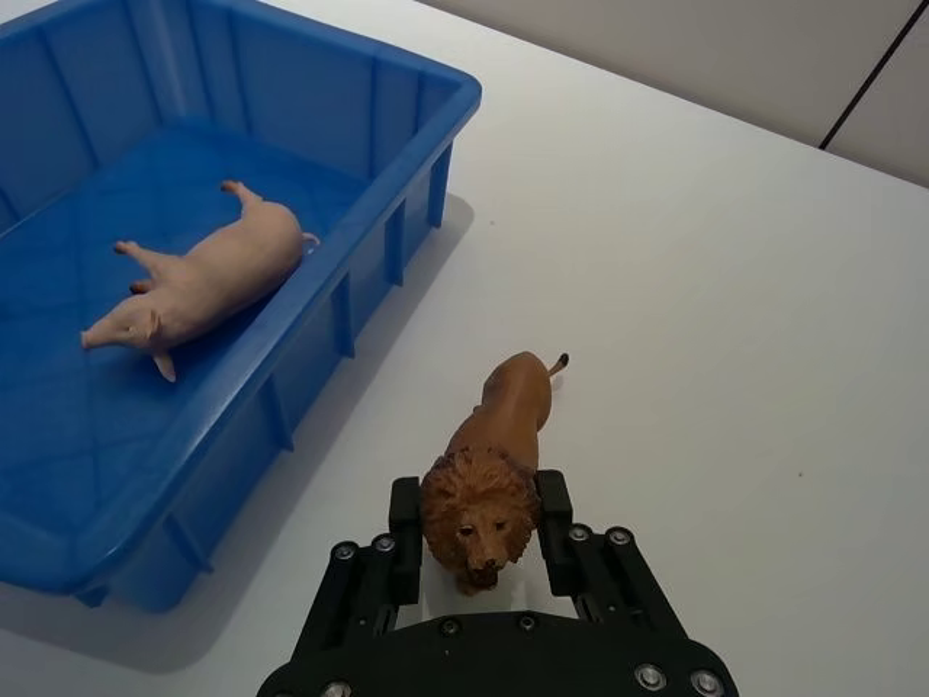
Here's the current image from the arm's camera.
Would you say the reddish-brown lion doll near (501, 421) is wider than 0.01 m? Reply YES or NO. YES
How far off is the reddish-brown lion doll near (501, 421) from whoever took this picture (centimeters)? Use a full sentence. The reddish-brown lion doll near (501, 421) sits 16.8 cm from the camera.
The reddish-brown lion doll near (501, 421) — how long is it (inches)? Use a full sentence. From one end to the other, the reddish-brown lion doll near (501, 421) is roughly 3.0 in.
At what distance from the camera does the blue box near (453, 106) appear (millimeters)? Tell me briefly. The blue box near (453, 106) sits 234 mm from the camera.
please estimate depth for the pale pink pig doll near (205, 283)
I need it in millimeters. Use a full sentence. In this image, the depth of the pale pink pig doll near (205, 283) is roughly 211 mm.
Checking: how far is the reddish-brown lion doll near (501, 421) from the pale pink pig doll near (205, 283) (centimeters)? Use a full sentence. Measured point to point, the reddish-brown lion doll near (501, 421) and the pale pink pig doll near (205, 283) are 12.3 cm apart.
